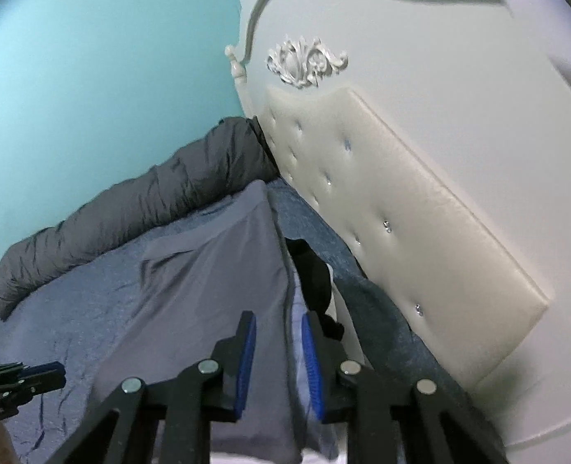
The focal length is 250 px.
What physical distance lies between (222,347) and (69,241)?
118.8 centimetres

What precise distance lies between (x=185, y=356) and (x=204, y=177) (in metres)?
0.747

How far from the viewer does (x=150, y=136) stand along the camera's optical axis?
40.22 inches

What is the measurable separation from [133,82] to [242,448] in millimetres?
1302

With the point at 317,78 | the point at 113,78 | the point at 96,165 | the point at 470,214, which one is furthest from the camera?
the point at 96,165

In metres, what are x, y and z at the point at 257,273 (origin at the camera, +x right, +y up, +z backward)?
(-0.021, -0.031, -0.188)

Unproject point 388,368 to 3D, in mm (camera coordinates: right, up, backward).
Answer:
(152, -193, -307)

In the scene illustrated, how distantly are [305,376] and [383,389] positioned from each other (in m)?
0.082

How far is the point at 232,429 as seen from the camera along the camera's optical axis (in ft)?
0.375

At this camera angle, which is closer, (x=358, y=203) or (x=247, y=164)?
(x=358, y=203)

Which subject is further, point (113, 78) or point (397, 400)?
point (113, 78)

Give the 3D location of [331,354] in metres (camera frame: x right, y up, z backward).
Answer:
(0.017, -0.044, -0.084)

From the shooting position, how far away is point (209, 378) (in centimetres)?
6.8

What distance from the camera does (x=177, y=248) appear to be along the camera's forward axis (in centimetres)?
27.0

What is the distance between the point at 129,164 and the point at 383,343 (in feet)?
4.126

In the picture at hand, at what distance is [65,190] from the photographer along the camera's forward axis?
3.117 ft

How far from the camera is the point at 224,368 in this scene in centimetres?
7.6

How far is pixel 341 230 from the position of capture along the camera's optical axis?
0.539 metres

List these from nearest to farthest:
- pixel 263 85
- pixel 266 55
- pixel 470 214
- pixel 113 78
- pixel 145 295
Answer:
pixel 470 214, pixel 145 295, pixel 266 55, pixel 263 85, pixel 113 78

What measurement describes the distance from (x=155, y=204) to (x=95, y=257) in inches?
14.86

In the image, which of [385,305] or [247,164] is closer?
[385,305]

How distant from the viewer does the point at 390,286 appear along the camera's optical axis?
1.306ft

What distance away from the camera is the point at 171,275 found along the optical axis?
245 millimetres
